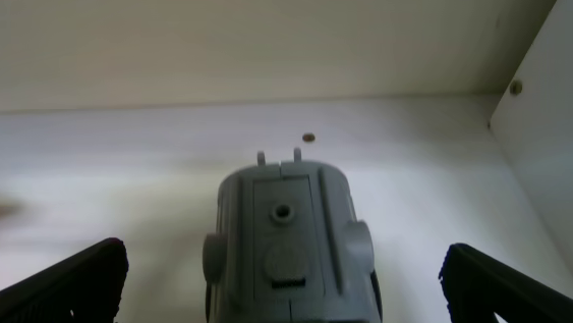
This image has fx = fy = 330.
Query: What's the z-distance of the grey toy vehicle at (x=287, y=208) from the camera? No need to be exact.
Result: Approximately 0.09 m
Query: What's the z-distance of point (x=194, y=186) from the camera? No need to be exact.
Result: Approximately 0.18 m
Query: What's the z-distance of point (x=459, y=185) from the camera? No need to be exact.
Result: Approximately 0.17 m
Query: What's the z-distance of point (x=308, y=247) from the camera? No need to be exact.
Result: Approximately 0.08 m
Query: What's the z-distance of point (x=138, y=309) from the camera? No need to be exact.
Result: Approximately 0.14 m
